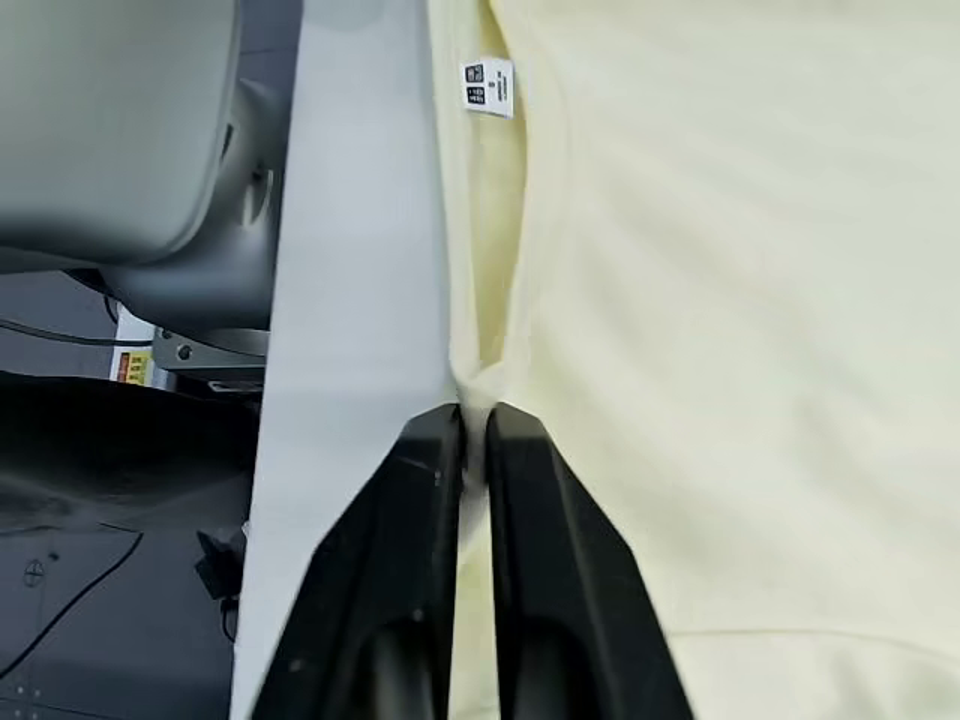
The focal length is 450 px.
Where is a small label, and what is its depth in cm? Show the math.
Location: (489, 86)
Edges: (487, 59), (487, 113)
Span in the image = 113 - 59 = 54 px
Actual span ≈ 1.9 cm
Depth = focal length × actual span / span in the image = 450 × 1.9 / 54 = 15.8 cm
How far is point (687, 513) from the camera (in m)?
0.128
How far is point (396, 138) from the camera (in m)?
0.168
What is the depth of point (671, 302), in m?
0.142
